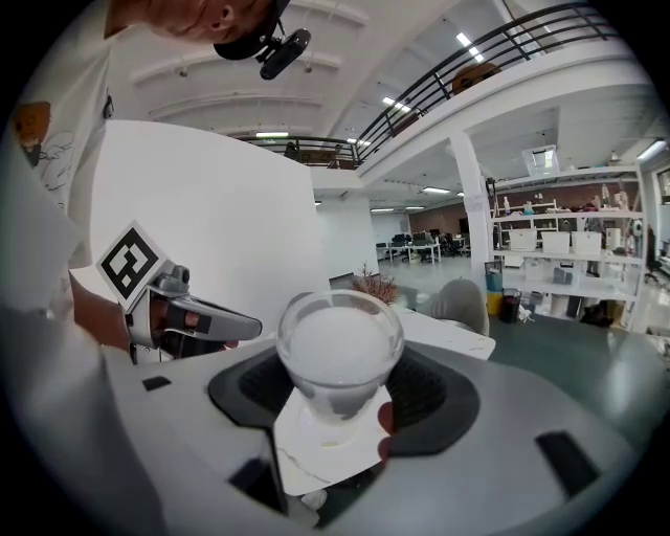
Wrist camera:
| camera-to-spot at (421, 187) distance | 14.4 ft |
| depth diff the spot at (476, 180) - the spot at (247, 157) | 0.7 ft |
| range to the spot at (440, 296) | 3.0 ft |
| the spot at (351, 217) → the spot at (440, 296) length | 13.8 ft |
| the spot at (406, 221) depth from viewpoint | 19.2 ft |
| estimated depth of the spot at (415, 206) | 17.6 ft |
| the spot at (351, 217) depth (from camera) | 15.6 ft |
